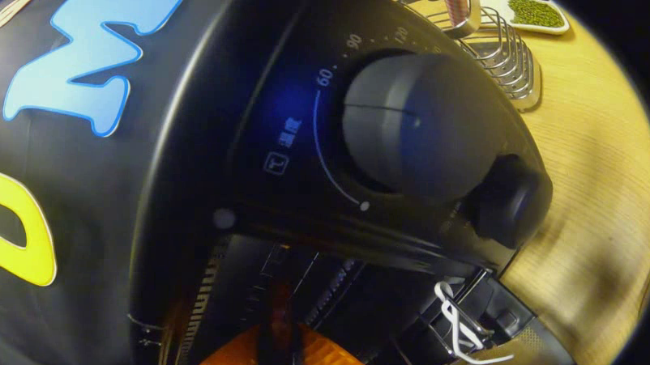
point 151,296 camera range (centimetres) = 5.0
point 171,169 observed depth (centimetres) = 4.2
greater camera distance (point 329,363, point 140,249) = point 329,363
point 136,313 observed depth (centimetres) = 4.9
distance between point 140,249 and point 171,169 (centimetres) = 2.3
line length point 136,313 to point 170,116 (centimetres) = 6.1
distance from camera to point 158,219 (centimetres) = 4.3
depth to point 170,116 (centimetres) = 4.1
